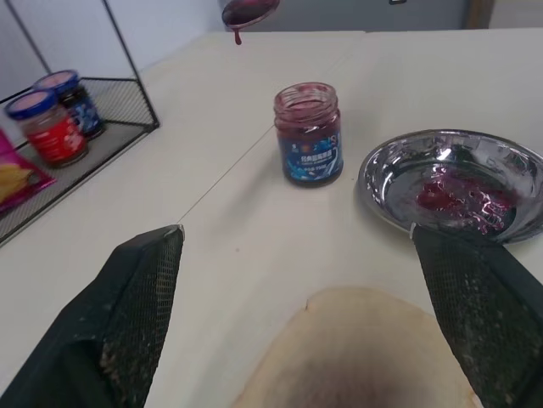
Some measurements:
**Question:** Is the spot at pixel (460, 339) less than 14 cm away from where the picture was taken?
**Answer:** Yes

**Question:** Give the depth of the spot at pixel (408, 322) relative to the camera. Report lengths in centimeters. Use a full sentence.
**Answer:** The distance between the lens and the spot at pixel (408, 322) is 20.3 cm.

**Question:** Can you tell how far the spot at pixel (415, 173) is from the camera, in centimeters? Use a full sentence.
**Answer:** Relative to the camera, the spot at pixel (415, 173) sits at a depth of 30.1 cm.

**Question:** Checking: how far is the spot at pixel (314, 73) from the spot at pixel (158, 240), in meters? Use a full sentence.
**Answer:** The spot at pixel (314, 73) and the spot at pixel (158, 240) sit about 0.512 m from each other.

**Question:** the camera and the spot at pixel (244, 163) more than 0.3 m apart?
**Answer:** Yes

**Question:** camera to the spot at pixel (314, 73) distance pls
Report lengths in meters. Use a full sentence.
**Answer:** The camera is separated from the spot at pixel (314, 73) by 0.537 m.

